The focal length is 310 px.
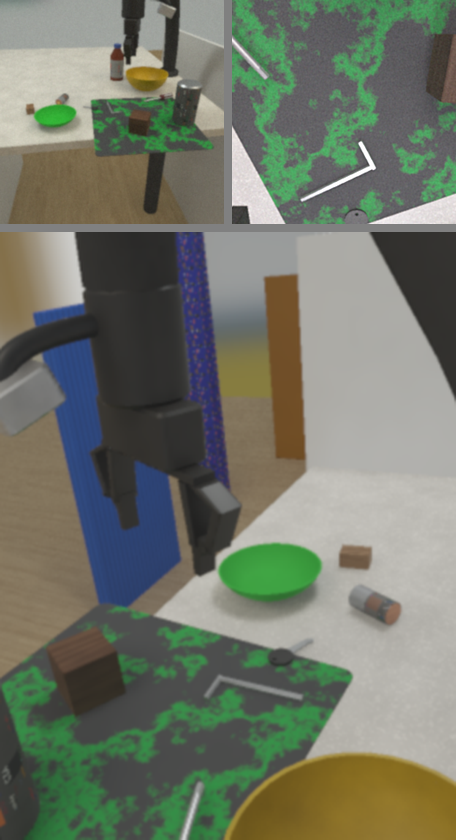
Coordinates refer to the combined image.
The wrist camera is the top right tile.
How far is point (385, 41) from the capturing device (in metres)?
0.279

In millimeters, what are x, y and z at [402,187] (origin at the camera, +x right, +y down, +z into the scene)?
(60, 78, 313)

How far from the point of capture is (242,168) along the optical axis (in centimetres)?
30.8

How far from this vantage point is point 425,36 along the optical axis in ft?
0.913

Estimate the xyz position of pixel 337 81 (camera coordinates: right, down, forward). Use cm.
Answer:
(-0.6, -2.7, 28.7)

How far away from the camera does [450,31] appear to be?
0.277 meters

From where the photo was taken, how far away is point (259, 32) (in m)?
0.277

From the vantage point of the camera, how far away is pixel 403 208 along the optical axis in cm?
31.9

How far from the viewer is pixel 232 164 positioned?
1.008 feet

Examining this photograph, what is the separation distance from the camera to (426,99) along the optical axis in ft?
0.955
